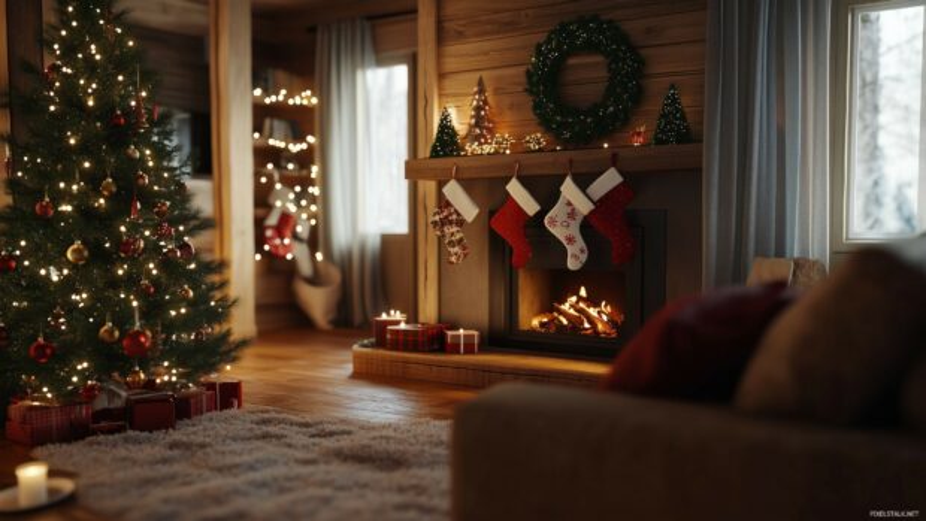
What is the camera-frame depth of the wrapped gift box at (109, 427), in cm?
325.8
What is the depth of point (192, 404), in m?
3.500
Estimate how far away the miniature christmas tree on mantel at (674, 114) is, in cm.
393.8
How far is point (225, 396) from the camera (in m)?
3.666
